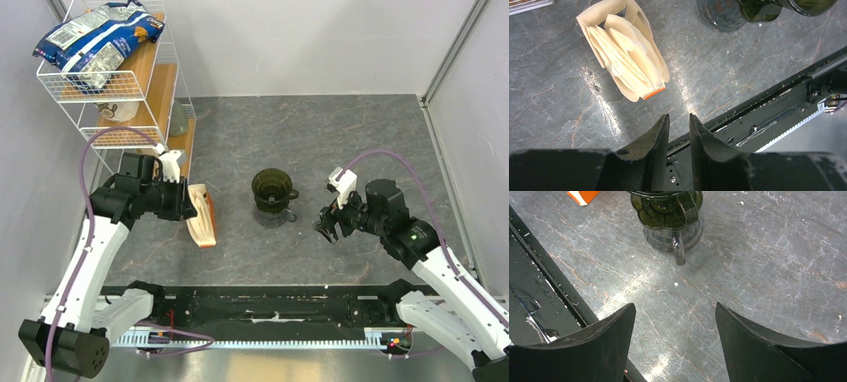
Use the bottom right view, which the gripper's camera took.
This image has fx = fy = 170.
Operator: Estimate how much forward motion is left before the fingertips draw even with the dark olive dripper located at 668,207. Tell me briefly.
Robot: 14.3cm.
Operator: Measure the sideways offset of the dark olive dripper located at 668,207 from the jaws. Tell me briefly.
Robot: Should be 0.8cm to the left.
